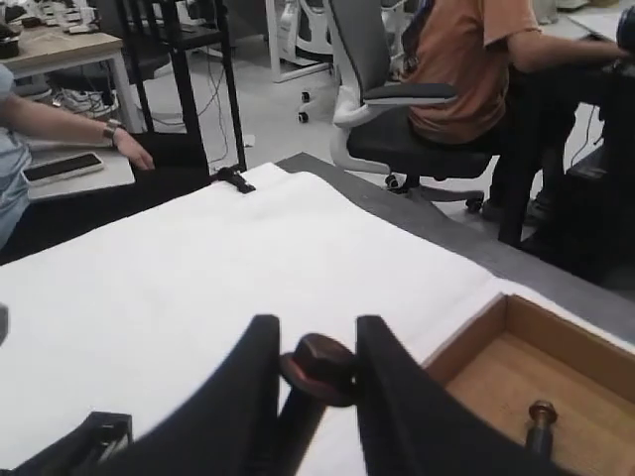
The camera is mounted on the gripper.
- Pixel (387, 288) is how far from the camera? [metres] Roughly is fine.
- 0.52 m
- Pixel (228, 259) is how far from the camera? [metres] Roughly is fine.
- 0.57 m
- Pixel (336, 120) is how far from the camera? [metres] Roughly is fine.
- 1.49 m
- The cardboard box seen at (476, 327) is how far from the camera? [metres] Roughly is fine.
- 0.43 m
- Pixel (208, 20) is how far from the camera? [metres] Roughly is fine.
- 2.02 m
